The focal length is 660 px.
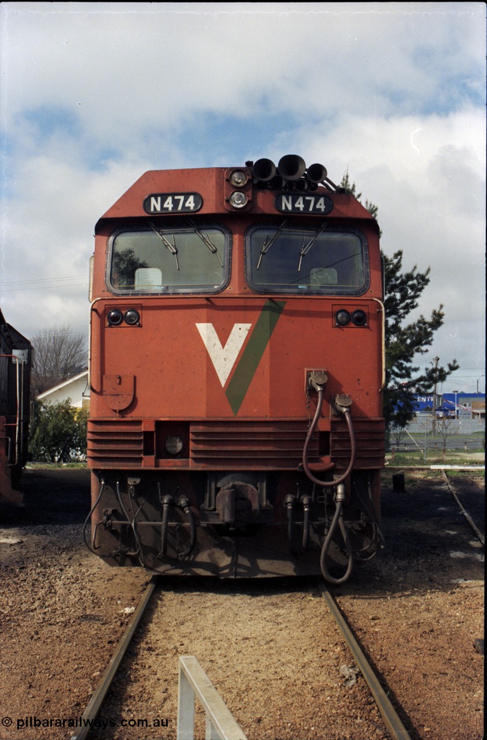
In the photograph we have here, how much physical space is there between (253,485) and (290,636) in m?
1.27

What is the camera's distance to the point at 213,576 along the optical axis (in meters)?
6.27

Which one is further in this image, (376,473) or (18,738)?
(376,473)

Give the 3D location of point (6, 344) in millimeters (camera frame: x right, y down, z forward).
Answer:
(-4361, -473, 12195)

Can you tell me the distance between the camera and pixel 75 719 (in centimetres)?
373

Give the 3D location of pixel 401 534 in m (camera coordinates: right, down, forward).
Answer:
(2.30, 2.40, 9.70)

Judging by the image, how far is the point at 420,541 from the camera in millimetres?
9234

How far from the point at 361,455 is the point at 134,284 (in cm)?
261

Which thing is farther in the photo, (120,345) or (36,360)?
(36,360)

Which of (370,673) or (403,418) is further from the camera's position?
(403,418)

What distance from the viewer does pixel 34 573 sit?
23.8 ft

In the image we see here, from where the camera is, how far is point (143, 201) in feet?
20.1

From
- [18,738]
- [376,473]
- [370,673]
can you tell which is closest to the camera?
[18,738]

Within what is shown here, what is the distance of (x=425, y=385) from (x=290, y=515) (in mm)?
14948

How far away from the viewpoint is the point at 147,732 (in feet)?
11.8

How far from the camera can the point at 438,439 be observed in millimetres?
37906

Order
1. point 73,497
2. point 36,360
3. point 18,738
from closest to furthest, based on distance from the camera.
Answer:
point 18,738
point 73,497
point 36,360

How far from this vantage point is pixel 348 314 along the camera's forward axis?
238 inches

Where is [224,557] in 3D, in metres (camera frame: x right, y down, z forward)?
(-0.17, 1.70, 6.02)

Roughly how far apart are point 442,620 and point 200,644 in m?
2.14

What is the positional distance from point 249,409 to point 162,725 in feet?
8.97

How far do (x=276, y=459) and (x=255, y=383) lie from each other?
2.26 feet

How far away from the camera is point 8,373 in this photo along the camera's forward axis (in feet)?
39.8
